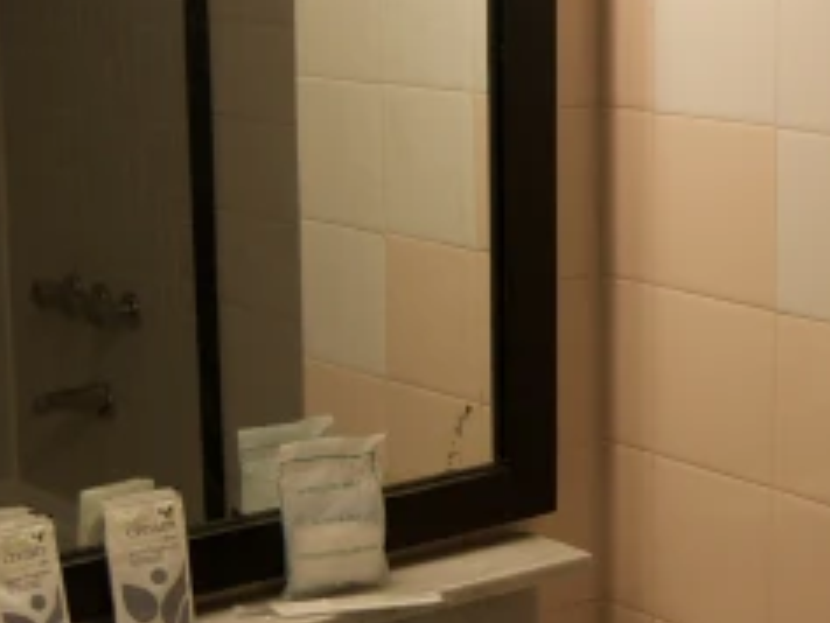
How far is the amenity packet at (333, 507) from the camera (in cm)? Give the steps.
Opposite edges: (328, 435), (339, 595)
Real size ≈ 13.1 cm
Size in the image = √((339 − 328)² + (595 − 435)²) = 160 px
Focal length ≈ 2140 px
Depth = focal length × real size / size in the image = 2140 × 13.1 / 160 = 175.2 cm
